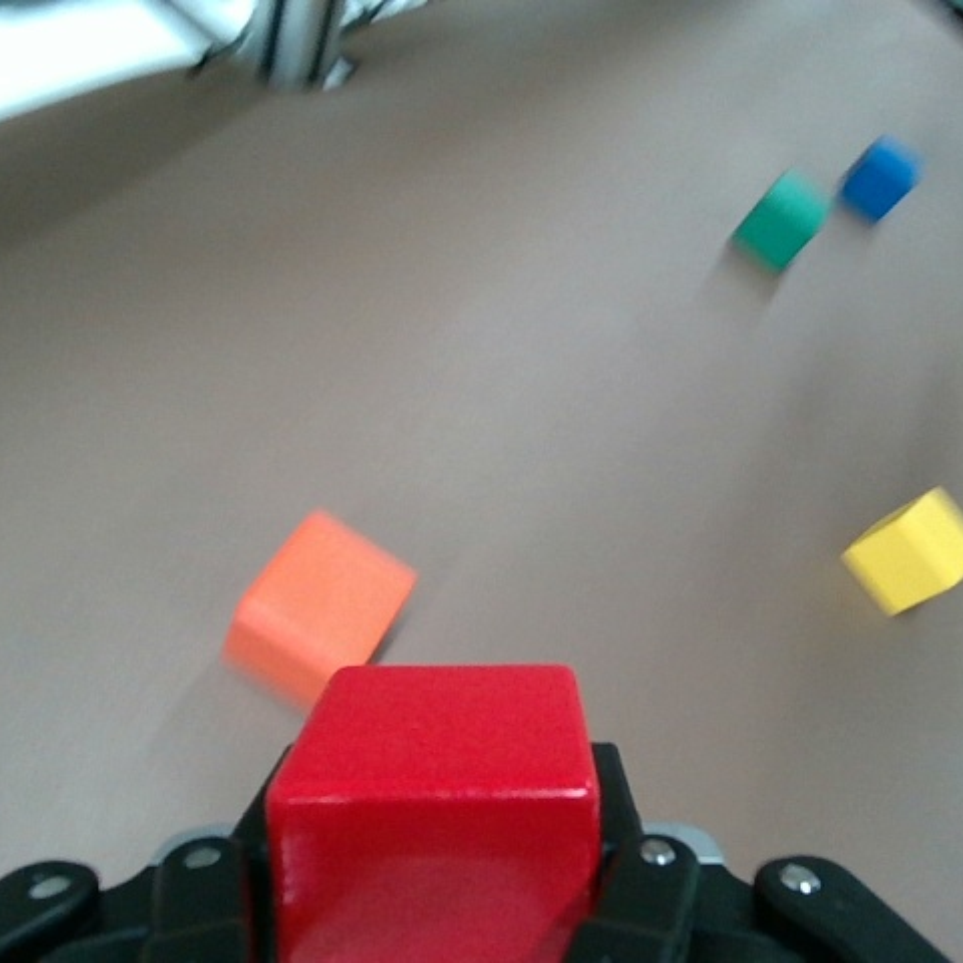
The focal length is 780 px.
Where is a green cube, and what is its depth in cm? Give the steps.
Location: (787, 215)
Endpoints: (759, 201), (806, 240)
Size in pixels = √((806 - 759)² + (240 - 201)²) = 61 px
True size ≈ 4.9 cm
Distance = focal length · true size / size in pixels = 780 · 4.9 / 61 = 62.7 cm
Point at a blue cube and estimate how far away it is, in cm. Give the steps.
Location: (881, 179)
Endpoints: (861, 158), (899, 197)
Size in pixels = √((899 - 861)² + (197 - 158)²) = 54 px
True size ≈ 5.1 cm
Distance = focal length · true size / size in pixels = 780 · 5.1 / 54 = 73.7 cm
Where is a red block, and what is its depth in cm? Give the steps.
Location: (432, 803)
Endpoints: (267, 814), (598, 814)
Size in pixels = 598 - 267 = 331 px
True size ≈ 4.8 cm
Distance = focal length · true size / size in pixels = 780 · 4.8 / 331 = 11.3 cm
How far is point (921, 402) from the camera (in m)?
0.632
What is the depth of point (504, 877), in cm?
11.4
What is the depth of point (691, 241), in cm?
61.7
